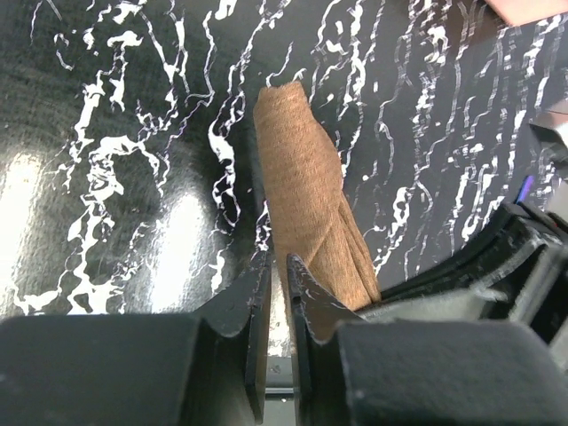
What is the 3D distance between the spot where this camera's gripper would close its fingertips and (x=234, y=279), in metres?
0.169

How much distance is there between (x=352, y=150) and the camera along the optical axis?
355mm

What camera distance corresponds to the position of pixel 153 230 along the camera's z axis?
273mm

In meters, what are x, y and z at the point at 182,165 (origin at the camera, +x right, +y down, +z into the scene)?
(-0.083, -0.041, 0.278)

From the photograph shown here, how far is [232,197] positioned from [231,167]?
26mm

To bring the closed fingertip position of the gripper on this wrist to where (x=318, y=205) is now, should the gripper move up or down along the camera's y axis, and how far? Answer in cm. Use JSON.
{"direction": "up", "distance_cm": 2.5}

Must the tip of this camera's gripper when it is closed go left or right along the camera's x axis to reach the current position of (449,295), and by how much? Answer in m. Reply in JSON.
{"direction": "right", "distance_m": 0.089}

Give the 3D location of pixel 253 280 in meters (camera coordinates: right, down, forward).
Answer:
(-0.010, 0.020, 0.109)

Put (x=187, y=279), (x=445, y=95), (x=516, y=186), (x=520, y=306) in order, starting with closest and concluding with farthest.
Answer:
(x=520, y=306) → (x=187, y=279) → (x=445, y=95) → (x=516, y=186)

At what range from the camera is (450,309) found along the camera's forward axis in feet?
0.620

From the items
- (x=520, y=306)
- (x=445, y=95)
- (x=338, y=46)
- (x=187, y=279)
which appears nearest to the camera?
(x=520, y=306)

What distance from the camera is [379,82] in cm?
36.2

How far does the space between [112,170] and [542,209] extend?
1.971 ft

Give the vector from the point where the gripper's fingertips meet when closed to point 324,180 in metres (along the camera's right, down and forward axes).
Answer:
(0.023, -0.039, 0.041)

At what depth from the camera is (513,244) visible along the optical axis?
0.167 m

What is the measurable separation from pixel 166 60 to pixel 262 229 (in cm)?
15.8

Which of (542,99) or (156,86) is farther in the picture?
(542,99)

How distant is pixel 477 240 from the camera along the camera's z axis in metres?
0.195

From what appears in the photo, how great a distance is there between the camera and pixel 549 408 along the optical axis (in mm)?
29

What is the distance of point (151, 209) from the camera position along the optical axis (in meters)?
0.270

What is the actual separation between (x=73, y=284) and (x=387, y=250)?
30.5 centimetres

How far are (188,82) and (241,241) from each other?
0.455ft

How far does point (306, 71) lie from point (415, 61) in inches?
5.70

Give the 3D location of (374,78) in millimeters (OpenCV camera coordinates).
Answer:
(93, -143, 359)

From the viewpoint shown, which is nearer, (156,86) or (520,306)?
(520,306)

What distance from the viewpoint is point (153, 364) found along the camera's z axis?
0.035 m

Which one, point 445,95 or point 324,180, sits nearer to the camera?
point 324,180
